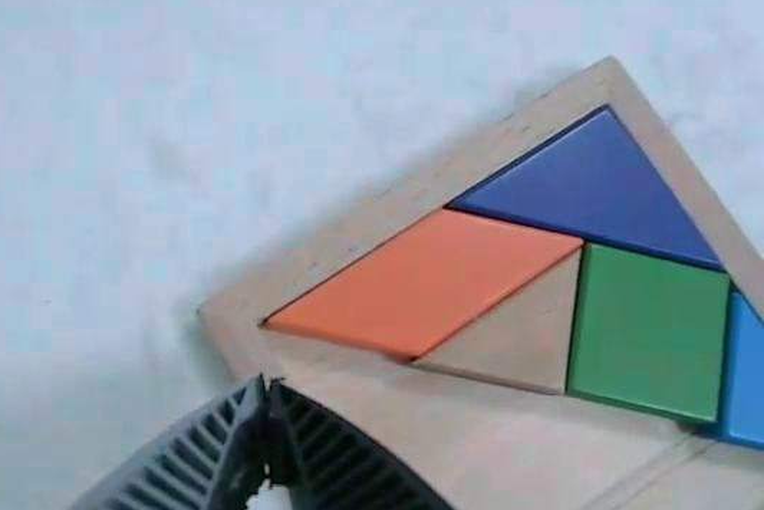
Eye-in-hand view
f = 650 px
Prompt: Camera distance of the green square?
Response: 5.7 inches

Prompt: How far into the scene is the blue triangle, counting from the camera?
Response: 6.0 inches

Prompt: How wide does the hand have to open to take the green square?
Response: 1.4 inches

Prompt: Determine the distance from the green square near column 648, row 331 to the blue triangle near column 592, row 190.
Response: 1.3 inches

